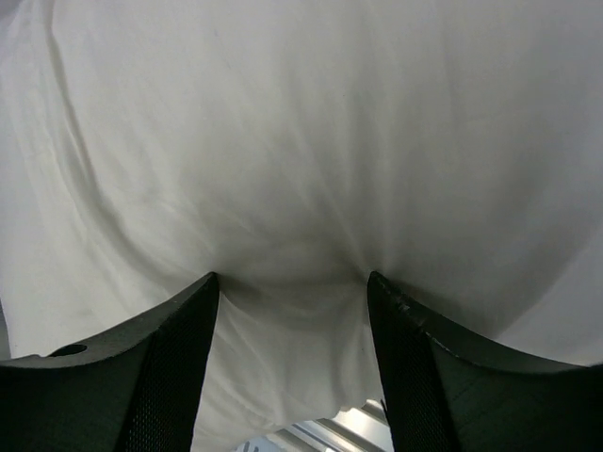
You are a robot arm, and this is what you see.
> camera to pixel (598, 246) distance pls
About 4in
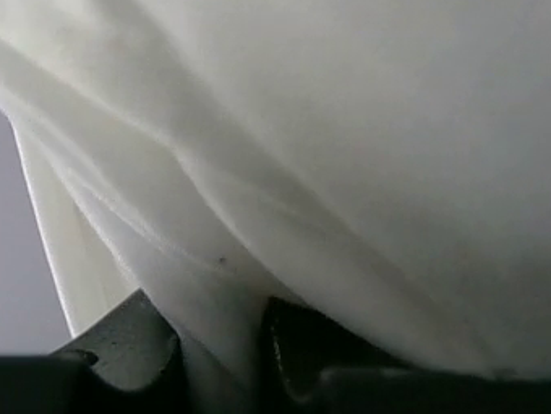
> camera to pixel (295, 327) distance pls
About 3in
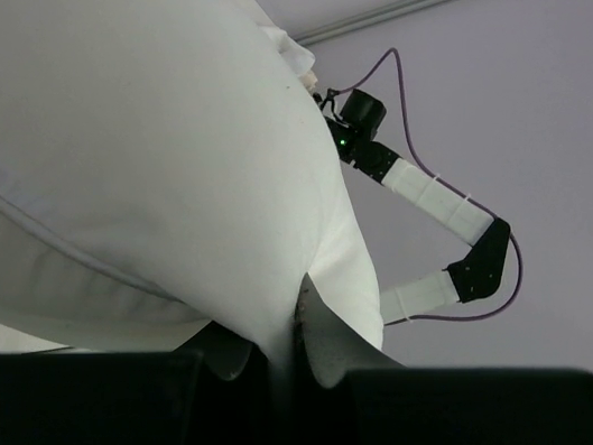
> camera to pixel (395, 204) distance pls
About 42in
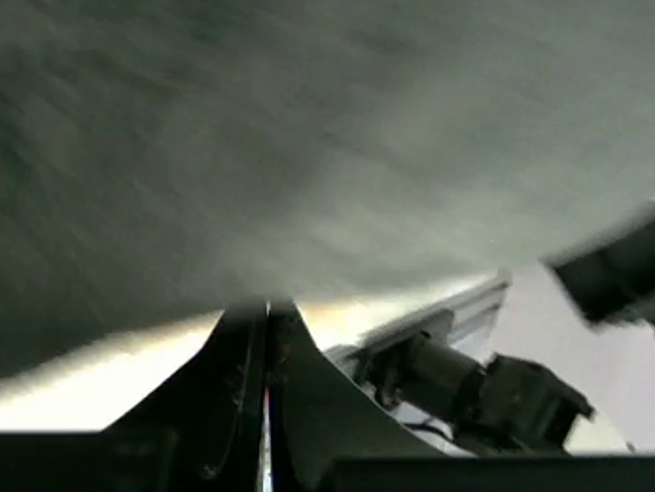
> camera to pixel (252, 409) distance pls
About 3in
